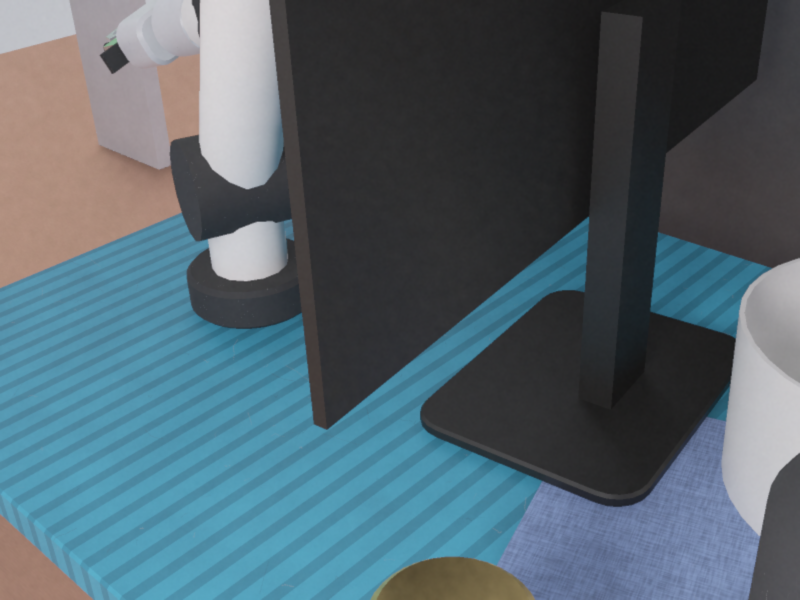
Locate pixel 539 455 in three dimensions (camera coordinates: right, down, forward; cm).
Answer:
(9.1, 10.1, 65.4)

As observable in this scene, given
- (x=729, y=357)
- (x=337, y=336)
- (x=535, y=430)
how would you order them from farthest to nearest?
(x=729, y=357) → (x=535, y=430) → (x=337, y=336)

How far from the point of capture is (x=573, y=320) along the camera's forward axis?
2.608 feet

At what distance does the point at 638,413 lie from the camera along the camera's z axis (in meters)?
0.688

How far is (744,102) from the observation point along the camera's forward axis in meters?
0.991

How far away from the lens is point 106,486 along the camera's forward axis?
66.2 centimetres

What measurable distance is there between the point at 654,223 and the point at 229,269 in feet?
1.137

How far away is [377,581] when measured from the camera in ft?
1.902

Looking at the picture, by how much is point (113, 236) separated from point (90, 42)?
31.94 inches

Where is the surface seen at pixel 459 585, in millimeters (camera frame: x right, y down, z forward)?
(25, 121, 427)

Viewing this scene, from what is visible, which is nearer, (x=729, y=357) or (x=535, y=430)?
(x=535, y=430)

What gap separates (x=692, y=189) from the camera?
1072 millimetres

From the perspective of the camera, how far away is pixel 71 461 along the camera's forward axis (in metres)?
0.686

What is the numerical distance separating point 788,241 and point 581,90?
52.9 centimetres

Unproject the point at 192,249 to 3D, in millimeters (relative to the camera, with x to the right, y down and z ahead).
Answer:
(-197, -48, 953)

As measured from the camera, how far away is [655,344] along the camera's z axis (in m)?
0.761

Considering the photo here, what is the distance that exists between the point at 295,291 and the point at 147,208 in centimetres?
244.3

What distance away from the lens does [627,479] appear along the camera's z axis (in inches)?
24.81

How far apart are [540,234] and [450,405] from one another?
169 mm

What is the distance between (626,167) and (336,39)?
0.880 feet

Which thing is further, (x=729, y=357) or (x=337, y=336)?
(x=729, y=357)

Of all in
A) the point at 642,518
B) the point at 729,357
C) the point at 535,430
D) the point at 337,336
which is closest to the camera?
the point at 337,336
